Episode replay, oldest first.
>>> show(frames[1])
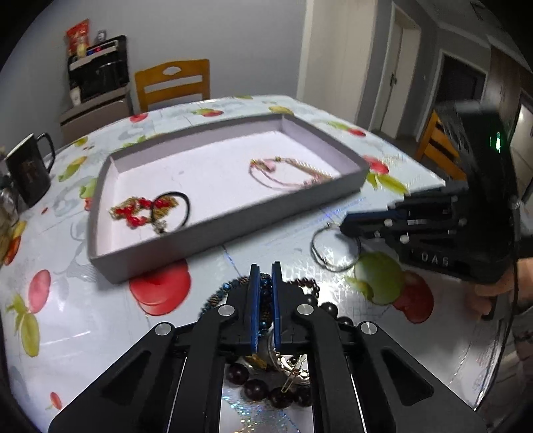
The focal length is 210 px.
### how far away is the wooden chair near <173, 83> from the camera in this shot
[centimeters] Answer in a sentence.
The camera is 85.0 cm from the wooden chair near <173, 83>.

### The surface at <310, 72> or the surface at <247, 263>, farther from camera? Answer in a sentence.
The surface at <310, 72> is farther.

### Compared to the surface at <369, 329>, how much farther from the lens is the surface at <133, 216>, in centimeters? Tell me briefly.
10.9 cm.

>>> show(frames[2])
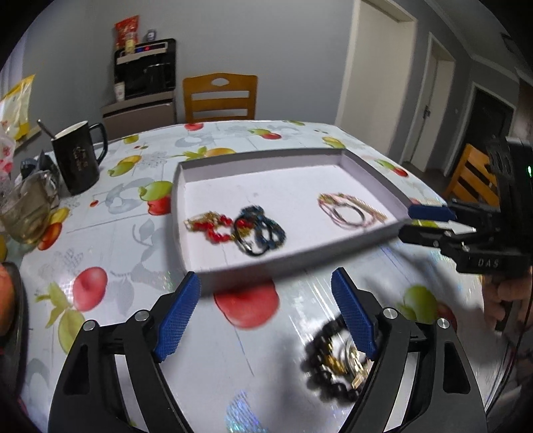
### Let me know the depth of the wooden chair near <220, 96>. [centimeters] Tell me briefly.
Roughly 104.1 cm.

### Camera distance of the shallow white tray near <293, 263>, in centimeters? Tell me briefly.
17.3 cm, roughly.

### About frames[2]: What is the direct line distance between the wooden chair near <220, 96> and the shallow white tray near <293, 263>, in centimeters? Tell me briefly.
Just about 119.9 cm.

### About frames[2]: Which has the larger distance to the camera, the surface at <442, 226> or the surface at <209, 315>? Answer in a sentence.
That's the surface at <442, 226>.

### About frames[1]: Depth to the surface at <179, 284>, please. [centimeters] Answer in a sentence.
I'd say 14.1 cm.

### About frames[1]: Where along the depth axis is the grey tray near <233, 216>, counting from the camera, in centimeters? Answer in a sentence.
I'd say 15.0 cm.

